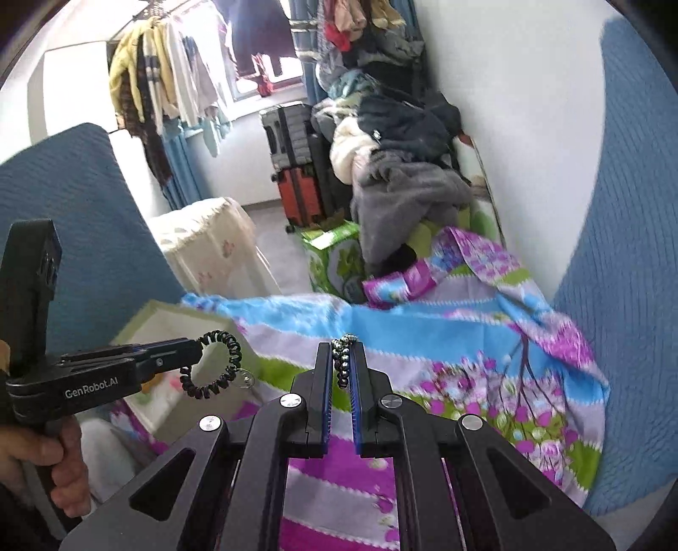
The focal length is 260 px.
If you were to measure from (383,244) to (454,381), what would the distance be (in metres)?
0.434

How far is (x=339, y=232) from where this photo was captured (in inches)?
32.84

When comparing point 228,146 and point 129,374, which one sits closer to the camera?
point 129,374

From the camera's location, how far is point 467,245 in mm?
530

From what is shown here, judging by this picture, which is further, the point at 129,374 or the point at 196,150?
the point at 196,150

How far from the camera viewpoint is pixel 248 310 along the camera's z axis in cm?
48.1

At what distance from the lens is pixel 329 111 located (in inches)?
49.41

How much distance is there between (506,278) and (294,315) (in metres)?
0.401

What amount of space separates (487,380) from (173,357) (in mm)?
343

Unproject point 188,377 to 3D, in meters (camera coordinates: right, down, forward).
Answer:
(-0.104, 0.066, 0.152)

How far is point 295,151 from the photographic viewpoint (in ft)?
4.561

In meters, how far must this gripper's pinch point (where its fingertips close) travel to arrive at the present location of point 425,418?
0.067

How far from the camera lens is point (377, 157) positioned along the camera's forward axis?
737 millimetres

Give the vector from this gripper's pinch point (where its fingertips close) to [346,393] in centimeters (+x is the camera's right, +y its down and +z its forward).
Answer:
(1.1, 10.4, 18.0)

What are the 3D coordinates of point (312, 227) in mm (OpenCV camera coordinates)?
(-81, -184, 847)

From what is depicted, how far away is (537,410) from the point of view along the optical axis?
9.04 inches

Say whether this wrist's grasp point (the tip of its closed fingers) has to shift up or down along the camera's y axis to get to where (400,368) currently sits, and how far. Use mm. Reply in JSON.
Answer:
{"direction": "down", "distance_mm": 80}

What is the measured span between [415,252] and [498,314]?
294mm

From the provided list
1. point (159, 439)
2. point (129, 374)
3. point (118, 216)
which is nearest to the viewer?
point (129, 374)

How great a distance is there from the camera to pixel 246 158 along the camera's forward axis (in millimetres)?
2015

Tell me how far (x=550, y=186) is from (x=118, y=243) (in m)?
0.862

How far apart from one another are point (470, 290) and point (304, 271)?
954 mm

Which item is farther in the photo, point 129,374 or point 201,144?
point 201,144

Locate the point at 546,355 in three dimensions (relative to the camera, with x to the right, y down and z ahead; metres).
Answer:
(0.295, 0.102, 0.267)

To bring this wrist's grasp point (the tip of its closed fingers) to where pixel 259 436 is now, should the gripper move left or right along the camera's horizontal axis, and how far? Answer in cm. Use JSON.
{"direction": "left", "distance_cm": 2.2}

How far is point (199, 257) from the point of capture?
0.632m

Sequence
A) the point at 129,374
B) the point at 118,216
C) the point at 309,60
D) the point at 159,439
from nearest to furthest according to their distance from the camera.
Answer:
the point at 129,374 → the point at 159,439 → the point at 118,216 → the point at 309,60
